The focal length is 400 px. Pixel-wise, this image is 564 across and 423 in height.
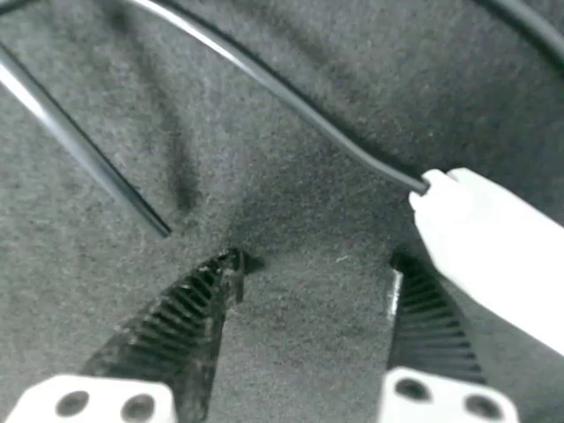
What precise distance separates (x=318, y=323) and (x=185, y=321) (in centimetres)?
5.1

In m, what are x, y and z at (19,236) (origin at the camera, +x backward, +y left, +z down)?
(-0.116, 0.074, 0.009)

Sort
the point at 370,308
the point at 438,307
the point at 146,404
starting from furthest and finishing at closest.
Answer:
the point at 370,308 > the point at 438,307 > the point at 146,404

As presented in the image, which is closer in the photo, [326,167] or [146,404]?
[146,404]

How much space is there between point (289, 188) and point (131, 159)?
0.041m

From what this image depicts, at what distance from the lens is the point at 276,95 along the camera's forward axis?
0.090 m

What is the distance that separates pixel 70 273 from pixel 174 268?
3.2 centimetres

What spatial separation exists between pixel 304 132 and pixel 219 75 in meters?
0.023

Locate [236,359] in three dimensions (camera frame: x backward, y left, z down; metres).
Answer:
(-0.145, 0.015, 0.056)

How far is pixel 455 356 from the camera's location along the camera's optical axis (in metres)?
0.084

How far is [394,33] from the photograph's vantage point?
0.083 meters

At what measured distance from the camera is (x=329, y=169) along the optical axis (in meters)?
0.101

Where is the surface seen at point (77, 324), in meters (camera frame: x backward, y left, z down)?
(-0.137, 0.068, 0.040)

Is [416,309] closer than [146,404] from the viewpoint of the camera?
No

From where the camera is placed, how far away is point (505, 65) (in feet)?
0.282

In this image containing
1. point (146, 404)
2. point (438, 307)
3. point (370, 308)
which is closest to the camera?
point (146, 404)

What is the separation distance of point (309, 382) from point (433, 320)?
0.075 m

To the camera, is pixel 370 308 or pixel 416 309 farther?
pixel 370 308

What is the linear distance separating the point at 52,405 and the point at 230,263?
0.170 ft

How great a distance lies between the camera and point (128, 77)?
0.297 ft

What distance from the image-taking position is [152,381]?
0.082 m

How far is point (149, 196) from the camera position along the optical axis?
10.7 cm

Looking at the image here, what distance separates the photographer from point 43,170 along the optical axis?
0.104 metres
